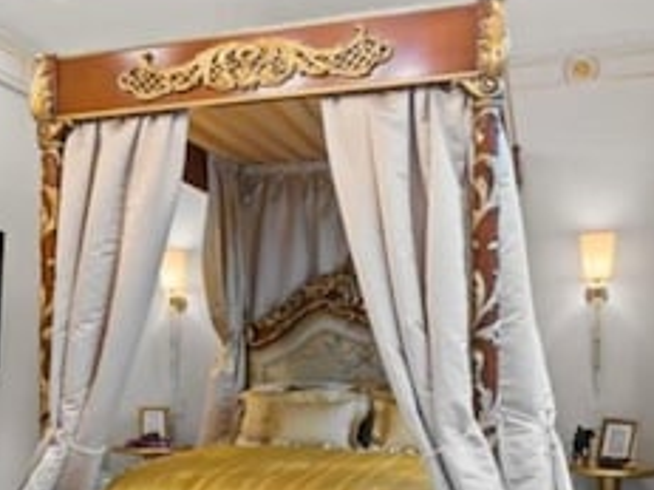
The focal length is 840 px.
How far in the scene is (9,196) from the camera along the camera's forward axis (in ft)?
14.8

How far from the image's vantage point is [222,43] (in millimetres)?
2931

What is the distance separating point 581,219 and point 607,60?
34.1 inches

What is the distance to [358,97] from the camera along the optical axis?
285cm

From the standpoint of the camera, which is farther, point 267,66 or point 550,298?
point 550,298

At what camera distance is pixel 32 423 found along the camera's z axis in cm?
463

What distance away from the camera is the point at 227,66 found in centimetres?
291

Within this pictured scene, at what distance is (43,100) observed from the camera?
119 inches

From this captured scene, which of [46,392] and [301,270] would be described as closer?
[46,392]

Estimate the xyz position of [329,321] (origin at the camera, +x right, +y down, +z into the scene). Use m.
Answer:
(0.00, 0.44, 4.73)

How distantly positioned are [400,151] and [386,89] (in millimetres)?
208

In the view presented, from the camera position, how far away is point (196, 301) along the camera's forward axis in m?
5.22

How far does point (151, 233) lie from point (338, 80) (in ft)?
2.65

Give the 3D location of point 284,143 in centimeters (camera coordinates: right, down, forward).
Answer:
(-23, -48, 420)

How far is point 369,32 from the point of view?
9.33 feet

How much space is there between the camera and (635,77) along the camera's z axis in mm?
4928

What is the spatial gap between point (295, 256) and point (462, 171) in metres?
2.15

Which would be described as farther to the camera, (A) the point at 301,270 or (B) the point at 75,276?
(A) the point at 301,270

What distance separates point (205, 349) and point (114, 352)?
91.0 inches

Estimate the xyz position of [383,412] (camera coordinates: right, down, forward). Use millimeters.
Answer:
(279, 877, 4392)

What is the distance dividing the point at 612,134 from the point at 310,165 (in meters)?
1.66
